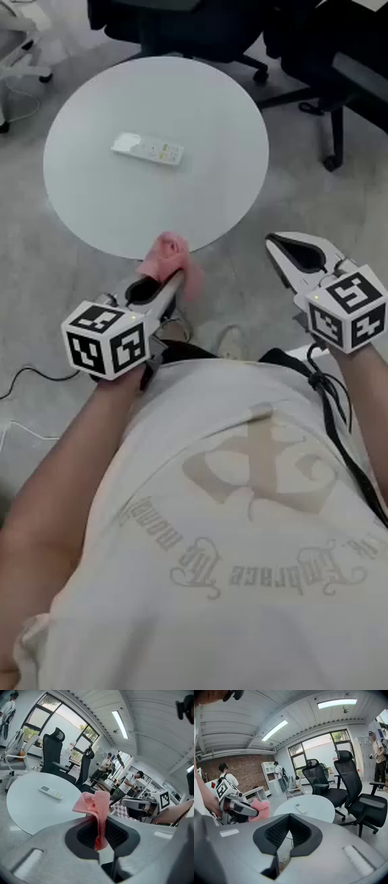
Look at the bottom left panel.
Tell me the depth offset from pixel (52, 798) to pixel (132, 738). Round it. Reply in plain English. Seen from the camera, pixel (132, 738) lies further off than pixel (52, 798) by about 158 centimeters.
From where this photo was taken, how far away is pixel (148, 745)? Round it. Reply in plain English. Looking through the camera, pixel (148, 745) is about 154 centimeters away.
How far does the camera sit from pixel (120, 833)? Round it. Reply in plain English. The z-distance from the camera to pixel (120, 833) is 6 centimeters.
